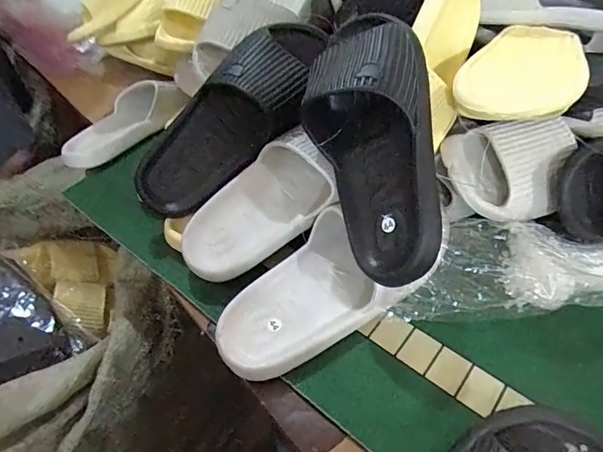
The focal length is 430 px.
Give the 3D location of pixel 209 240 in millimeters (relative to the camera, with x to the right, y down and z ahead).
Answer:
(-98, 15, 458)

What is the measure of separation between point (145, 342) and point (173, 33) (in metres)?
0.423

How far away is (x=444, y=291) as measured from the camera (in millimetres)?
433

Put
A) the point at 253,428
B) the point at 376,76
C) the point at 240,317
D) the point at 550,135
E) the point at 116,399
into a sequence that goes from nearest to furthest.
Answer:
the point at 376,76
the point at 240,317
the point at 550,135
the point at 116,399
the point at 253,428

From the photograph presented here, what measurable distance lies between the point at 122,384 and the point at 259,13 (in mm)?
495

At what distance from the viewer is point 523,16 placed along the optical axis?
0.525 metres

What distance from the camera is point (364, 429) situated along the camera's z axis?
0.372m

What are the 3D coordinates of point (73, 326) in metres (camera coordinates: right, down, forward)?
(-0.336, 0.148, 0.632)

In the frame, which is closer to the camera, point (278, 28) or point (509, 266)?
point (509, 266)

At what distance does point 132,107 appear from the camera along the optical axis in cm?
70.2

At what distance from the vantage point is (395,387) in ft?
1.292

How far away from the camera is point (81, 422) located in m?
0.497

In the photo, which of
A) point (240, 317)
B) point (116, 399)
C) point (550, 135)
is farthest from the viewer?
point (116, 399)

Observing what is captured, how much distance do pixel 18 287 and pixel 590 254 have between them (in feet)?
2.346

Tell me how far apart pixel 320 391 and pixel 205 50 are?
1.336ft

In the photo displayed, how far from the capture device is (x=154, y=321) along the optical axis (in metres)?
0.598

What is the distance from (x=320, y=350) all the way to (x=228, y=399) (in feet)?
1.201

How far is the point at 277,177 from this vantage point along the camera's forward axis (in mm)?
482

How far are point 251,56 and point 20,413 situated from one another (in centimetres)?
45.5

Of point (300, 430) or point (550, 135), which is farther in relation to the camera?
point (550, 135)

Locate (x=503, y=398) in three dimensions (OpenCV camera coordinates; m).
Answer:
(0.178, 0.152, 0.377)

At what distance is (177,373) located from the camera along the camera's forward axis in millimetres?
642

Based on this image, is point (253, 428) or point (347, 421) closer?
point (347, 421)
